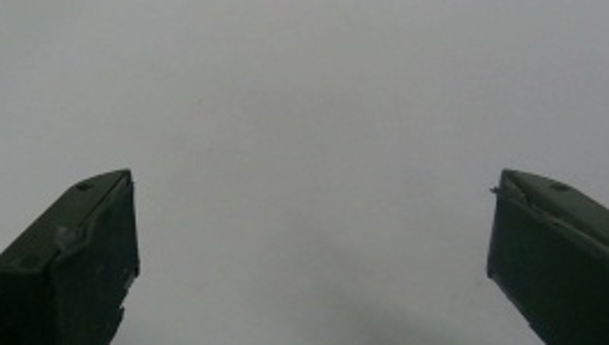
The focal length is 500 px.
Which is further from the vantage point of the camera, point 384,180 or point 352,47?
point 352,47

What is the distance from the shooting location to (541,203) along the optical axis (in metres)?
0.086

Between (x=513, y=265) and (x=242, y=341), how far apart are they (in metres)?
0.075

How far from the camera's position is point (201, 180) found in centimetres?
16.1

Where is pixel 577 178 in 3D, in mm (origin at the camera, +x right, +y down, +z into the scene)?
(87, 2, 165)

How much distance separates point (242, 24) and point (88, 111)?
70 mm

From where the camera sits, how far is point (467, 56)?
194 mm

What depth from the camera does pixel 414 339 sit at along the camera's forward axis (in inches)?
5.35

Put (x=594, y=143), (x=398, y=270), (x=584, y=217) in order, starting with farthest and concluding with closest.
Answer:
(x=594, y=143) → (x=398, y=270) → (x=584, y=217)

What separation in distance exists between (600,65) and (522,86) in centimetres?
3.3

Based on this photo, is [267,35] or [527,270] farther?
[267,35]

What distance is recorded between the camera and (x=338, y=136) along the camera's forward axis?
6.77 inches

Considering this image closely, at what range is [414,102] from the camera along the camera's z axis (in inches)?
7.11

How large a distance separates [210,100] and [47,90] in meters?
0.062

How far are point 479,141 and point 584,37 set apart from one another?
0.234 ft

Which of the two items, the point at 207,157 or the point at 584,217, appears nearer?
the point at 584,217

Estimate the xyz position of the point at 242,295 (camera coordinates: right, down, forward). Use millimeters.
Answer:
(-18, 35, 141)

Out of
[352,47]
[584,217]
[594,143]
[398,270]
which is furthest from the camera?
[352,47]

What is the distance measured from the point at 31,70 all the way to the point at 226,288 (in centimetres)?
11.9

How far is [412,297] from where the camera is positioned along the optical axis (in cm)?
14.2

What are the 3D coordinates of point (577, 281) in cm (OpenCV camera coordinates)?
(3.9, 1.6, 7.5)

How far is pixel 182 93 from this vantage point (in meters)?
0.181

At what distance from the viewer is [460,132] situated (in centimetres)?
17.4
